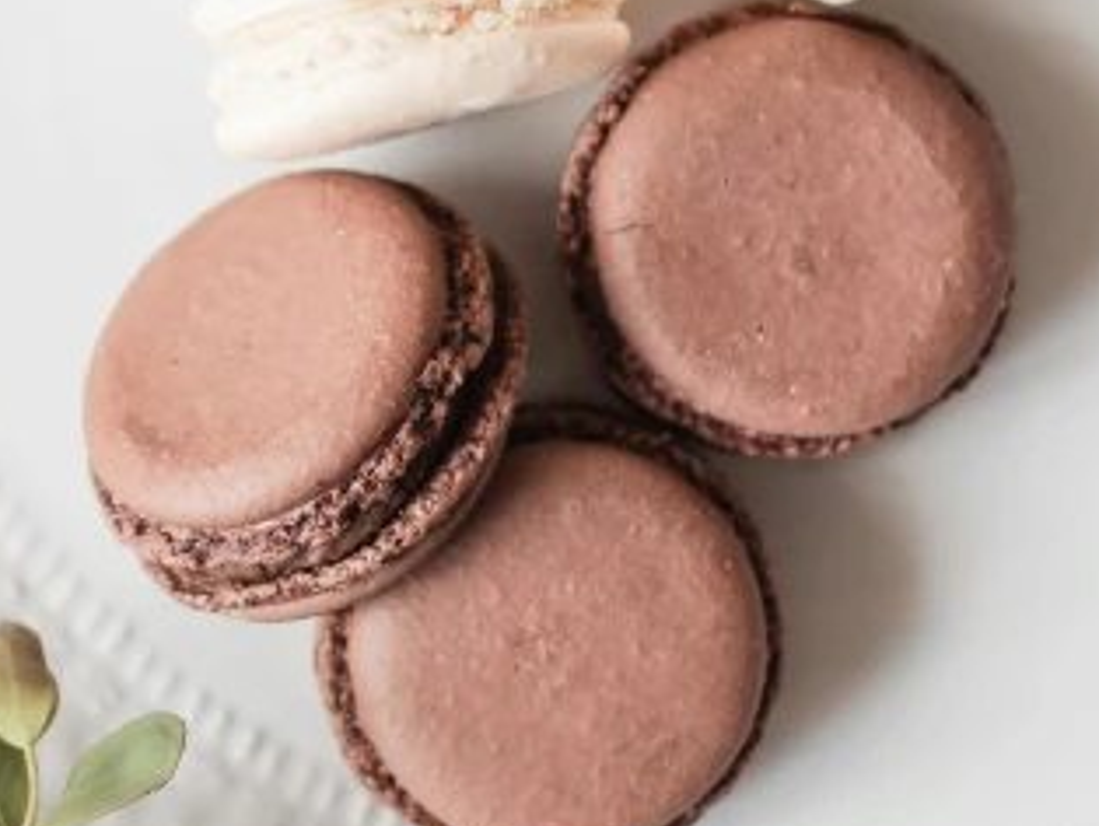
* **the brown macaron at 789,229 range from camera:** 32.8 centimetres
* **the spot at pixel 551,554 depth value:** 32.9 centimetres
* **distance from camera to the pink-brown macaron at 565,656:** 32.9 centimetres
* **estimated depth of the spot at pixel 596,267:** 33.2 centimetres
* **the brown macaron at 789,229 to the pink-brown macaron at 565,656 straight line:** 4.7 centimetres
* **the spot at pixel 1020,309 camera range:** 34.0 centimetres
